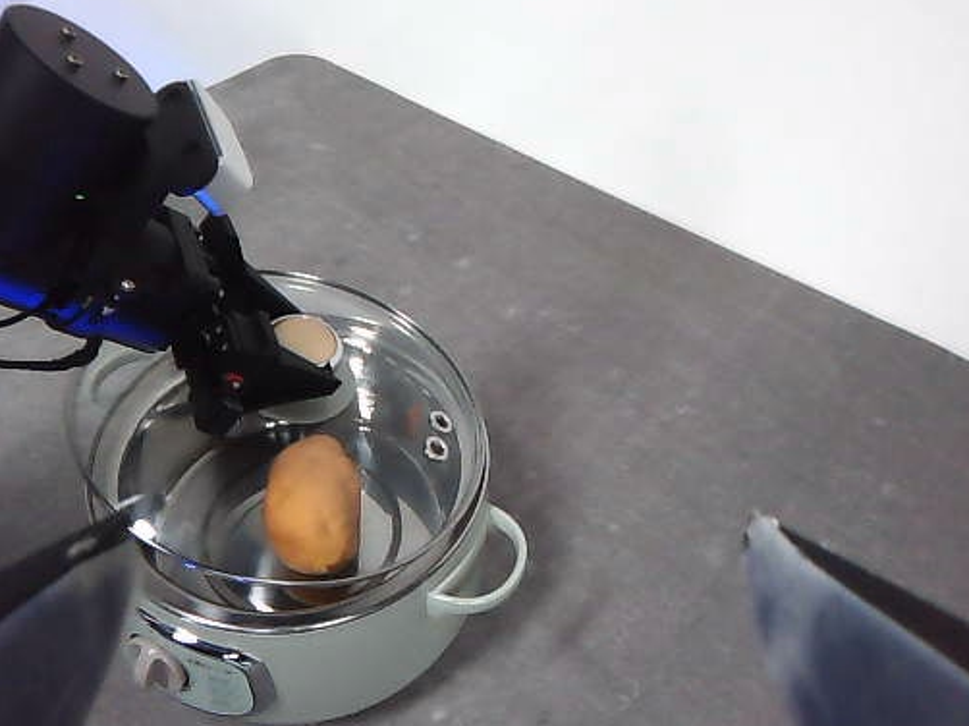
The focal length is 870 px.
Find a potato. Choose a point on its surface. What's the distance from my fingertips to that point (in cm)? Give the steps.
Where the fingertips would meet: pixel (443, 536), depth ≈ 13.4 cm
Potato: pixel (315, 506), depth ≈ 53.2 cm
Forward = object depth − fingertip depth = 53.2 − 13.4 = 39.8 cm
Right of the fingertips ≈ -7.8 cm
Down from the fingertips ≈ 5.9 cm
Straight-line distance = √(forward² + right² + down²) = √(39.8² + (-7.8)² + 5.9²) = 41.0 cm
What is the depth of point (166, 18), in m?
1.286
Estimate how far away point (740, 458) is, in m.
0.708
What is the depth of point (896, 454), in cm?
71.7
